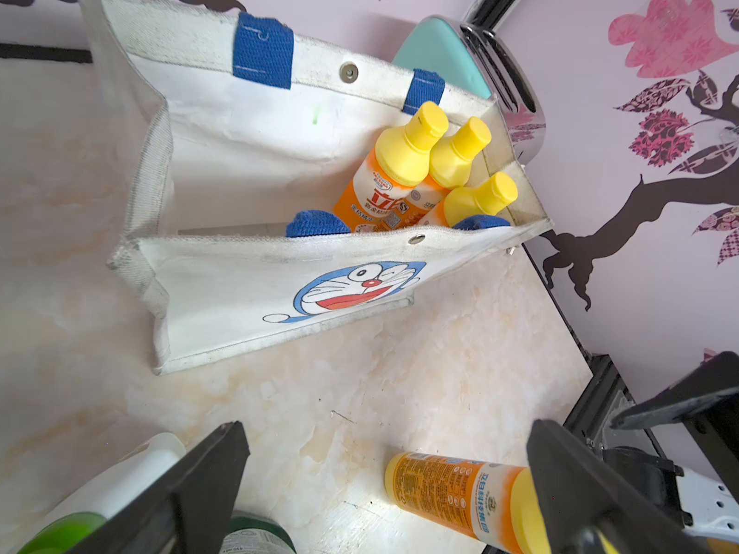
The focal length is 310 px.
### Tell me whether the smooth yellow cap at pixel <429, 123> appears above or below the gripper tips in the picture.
above

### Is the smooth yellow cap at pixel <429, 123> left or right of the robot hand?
right

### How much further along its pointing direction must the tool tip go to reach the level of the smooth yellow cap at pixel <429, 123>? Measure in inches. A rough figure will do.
~8in

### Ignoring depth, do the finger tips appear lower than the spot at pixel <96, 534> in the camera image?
no

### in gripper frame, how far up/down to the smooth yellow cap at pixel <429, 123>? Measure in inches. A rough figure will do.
up: 3in

